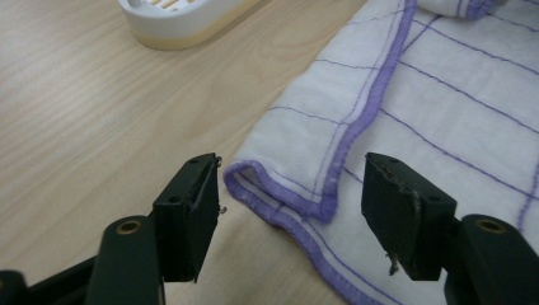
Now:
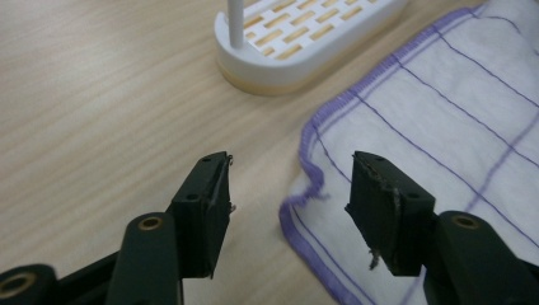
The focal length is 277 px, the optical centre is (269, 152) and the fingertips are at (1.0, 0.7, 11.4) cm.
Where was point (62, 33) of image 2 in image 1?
out of view
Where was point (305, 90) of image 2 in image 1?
[212, 41]
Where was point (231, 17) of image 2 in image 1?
out of view
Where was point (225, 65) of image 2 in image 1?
[133, 27]
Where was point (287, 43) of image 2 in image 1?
[190, 3]
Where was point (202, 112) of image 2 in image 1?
[118, 70]
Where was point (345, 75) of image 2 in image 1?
[249, 25]
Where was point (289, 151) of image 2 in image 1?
[195, 91]
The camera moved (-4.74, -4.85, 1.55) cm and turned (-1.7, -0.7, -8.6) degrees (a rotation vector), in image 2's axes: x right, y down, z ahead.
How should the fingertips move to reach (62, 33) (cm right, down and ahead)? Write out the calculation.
Match in image 1: out of view, so can't triangulate
Depth ≈ 18.5 cm
Right of the camera ≈ -14.0 cm
Down from the camera ≈ -8.1 cm
From the fingertips = (right, down, depth) - fingertips = (-14.0, -8.1, 18.5) - (1.0, 0.7, 11.4) = (-15.0, -8.8, 7.1) cm
Between the fingers? no
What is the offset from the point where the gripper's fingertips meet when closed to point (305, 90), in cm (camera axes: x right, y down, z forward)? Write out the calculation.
Match in image 1: (212, 41)
Lens distortion: small
Corrected for the turn = (212, 41) rotated by (1.7, 0.7, 8.6) degrees = (233, 24)
Parallax in x = 233 - 305 = -72 px
Pixels from centre = 233 - 269 = -36 px
Depth = (focal length × move right - pixels from centre × move ahead) / parallax = (277 × (-4.74) - (-36) × 1.55) / (-72) = (-1312.98 - (-55.8)) / (-72) = -1257.18 / (-72) = 17.5 cm
Right of the camera = (x - centre x) × depth / focal length = (305 - 269) × 17.5 / 277 = 2.3 cm
Down from the camera = (y - centre y) × depth / focal length = (90 - 152) × 17.5 / 277 = -3.9 cm
From the fingertips = (right, down, depth) - fingertips = (2.3, -3.9, 17.5) - (1.0, 0.7, 11.4) = (1.3, -4.6, 6.1) cm
Between the fingers? no
